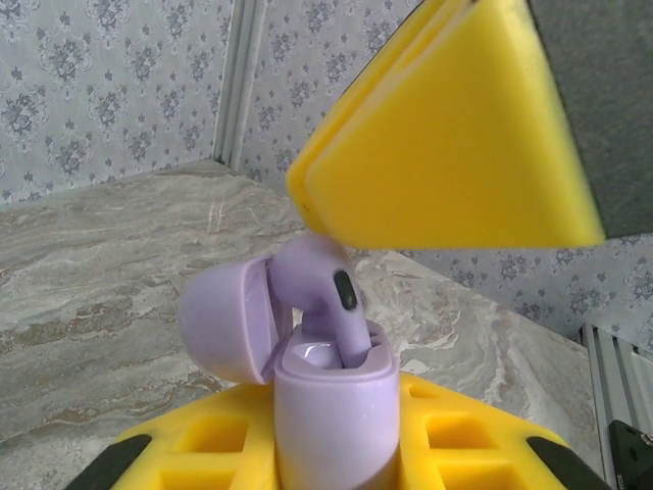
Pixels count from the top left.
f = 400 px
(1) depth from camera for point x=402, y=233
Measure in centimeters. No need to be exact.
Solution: Around 6 cm
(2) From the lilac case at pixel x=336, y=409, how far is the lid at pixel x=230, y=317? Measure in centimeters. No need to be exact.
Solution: Around 2 cm
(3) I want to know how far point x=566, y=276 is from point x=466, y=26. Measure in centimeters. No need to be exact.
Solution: Around 68 cm
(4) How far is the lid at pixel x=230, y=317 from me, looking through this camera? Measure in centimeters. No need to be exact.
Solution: Around 6 cm
